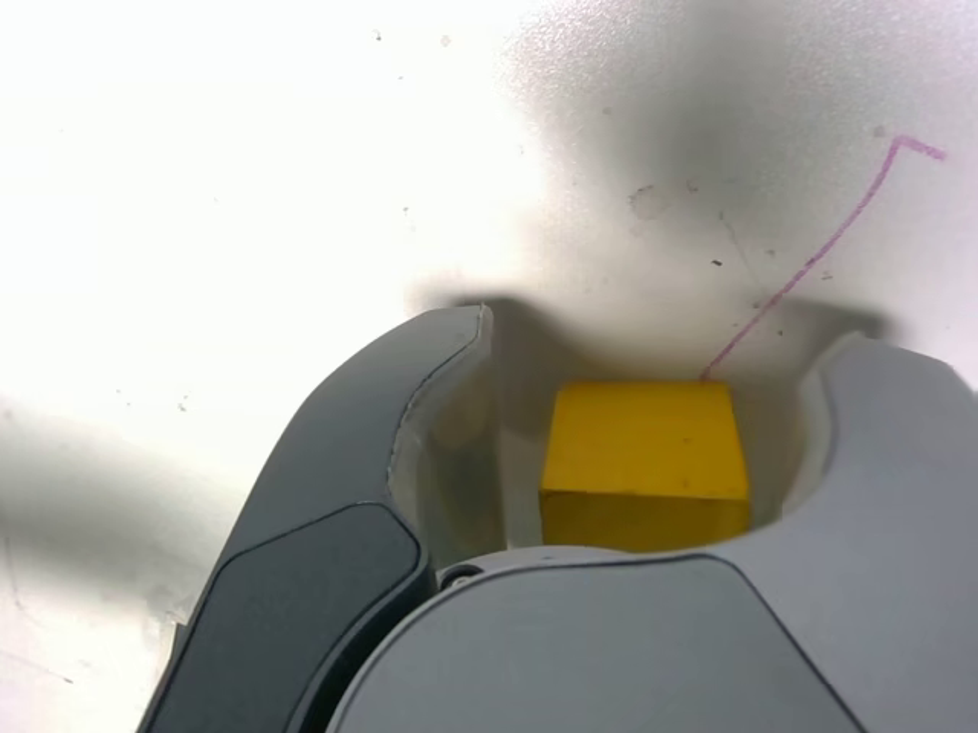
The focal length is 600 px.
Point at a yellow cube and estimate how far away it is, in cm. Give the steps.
Position in the image: (644, 474)
Edges: (545, 469), (743, 465)
Apparent size = √((743 − 545)² + (469 − 465)²) = 198 px
Real size ≈ 3.9 cm
Depth = focal length × real size ÷ apparent size = 600 × 3.9 ÷ 198 = 11.8 cm
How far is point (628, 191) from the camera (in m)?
0.123
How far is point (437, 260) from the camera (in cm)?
14.1
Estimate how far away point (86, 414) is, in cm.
19.8
